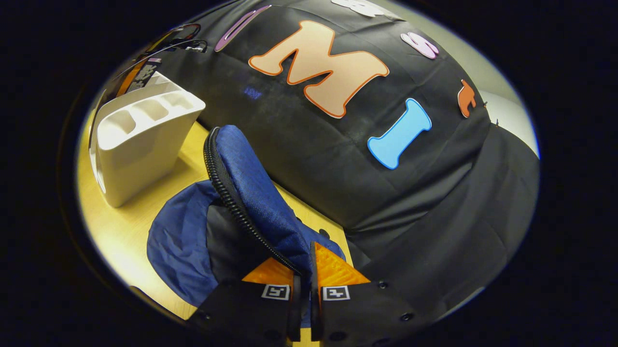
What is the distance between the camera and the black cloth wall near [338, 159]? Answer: Approx. 20.1 inches.
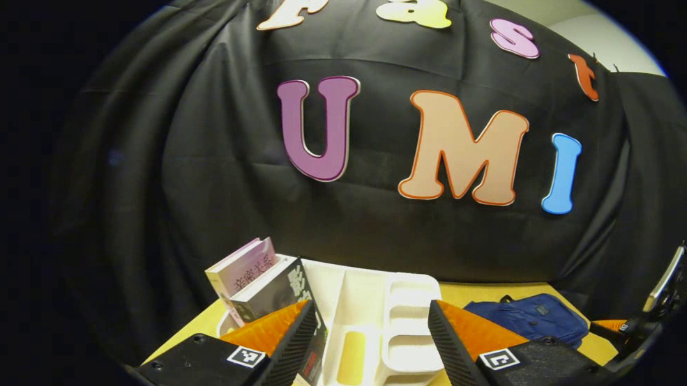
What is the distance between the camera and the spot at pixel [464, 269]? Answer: Approx. 23.2 inches.
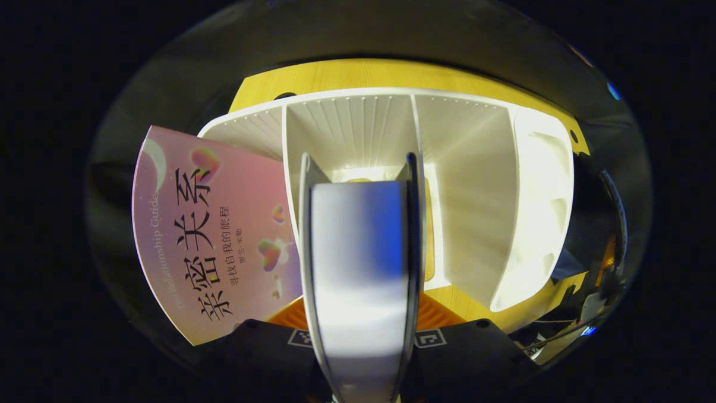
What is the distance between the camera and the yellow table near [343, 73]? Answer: Approx. 12.7 inches.
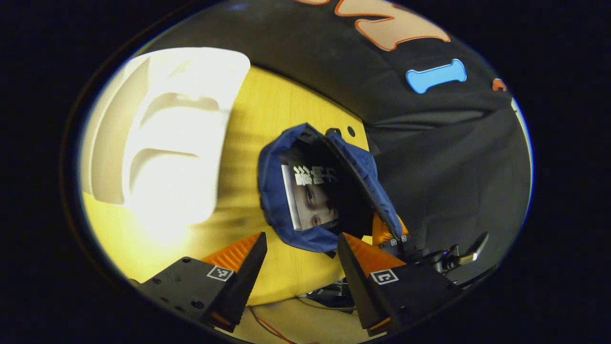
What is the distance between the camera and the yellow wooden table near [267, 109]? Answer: Approx. 14.1 inches.
